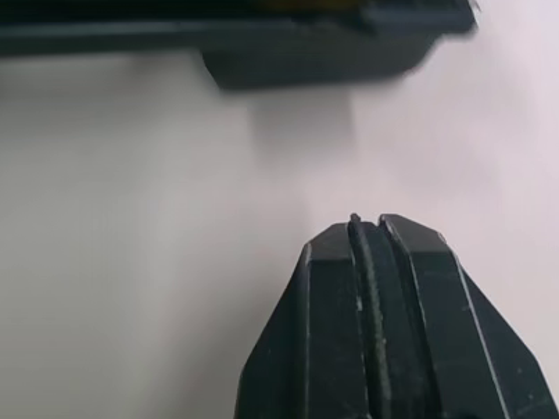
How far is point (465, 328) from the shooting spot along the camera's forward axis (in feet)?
0.208

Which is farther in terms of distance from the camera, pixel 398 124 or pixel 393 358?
pixel 398 124

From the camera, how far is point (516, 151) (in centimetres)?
14.7

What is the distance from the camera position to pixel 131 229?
0.366ft

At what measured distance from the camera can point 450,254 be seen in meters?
0.072

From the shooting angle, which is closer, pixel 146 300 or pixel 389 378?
pixel 389 378

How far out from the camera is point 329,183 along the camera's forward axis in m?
0.128

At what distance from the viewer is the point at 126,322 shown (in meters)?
0.104

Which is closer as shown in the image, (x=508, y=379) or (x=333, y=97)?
(x=508, y=379)

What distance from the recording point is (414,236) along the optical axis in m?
0.077

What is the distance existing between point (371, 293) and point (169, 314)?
0.050 metres

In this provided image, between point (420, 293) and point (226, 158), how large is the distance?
6.9 cm

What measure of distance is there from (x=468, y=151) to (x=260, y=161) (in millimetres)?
57

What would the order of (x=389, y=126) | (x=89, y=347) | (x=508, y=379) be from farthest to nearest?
(x=389, y=126)
(x=89, y=347)
(x=508, y=379)

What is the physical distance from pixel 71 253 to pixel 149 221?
0.015 metres

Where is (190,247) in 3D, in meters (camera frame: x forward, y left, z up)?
(0.113, 0.017, -0.007)

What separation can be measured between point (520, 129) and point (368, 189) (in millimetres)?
57

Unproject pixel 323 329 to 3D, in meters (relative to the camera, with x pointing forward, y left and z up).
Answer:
(0.064, -0.005, -0.014)

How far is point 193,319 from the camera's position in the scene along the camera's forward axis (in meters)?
0.106

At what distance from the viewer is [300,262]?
3.00 inches

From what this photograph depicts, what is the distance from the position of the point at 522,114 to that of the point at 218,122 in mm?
91

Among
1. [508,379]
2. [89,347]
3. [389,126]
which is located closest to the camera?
[508,379]

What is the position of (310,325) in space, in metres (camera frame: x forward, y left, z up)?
(0.065, -0.004, -0.014)
